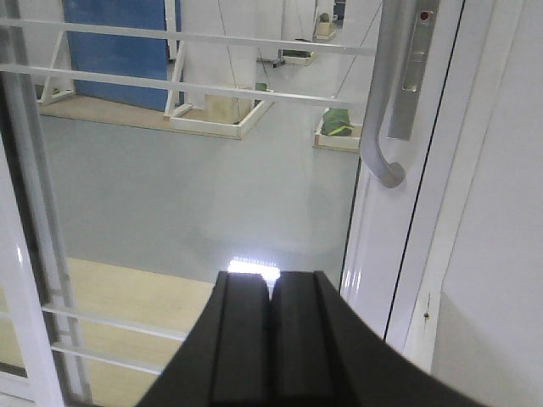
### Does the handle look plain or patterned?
The handle looks plain and smooth, with no pattern on it.

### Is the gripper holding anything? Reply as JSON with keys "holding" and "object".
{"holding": false, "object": null}

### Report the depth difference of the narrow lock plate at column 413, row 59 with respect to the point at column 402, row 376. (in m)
0.43

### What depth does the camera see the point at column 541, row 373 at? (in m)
0.68

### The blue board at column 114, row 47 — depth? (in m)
0.60

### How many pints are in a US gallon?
Eight pints

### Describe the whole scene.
A dark gripper points toward a white-framed door with a grey handle and horizontal bars across it. Beyond the bars is a grey floor with a pale tan strip in front. Further back are a blue panel, white wooden frames and some green objects.

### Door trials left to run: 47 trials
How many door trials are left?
There are 47 door trials left to run.

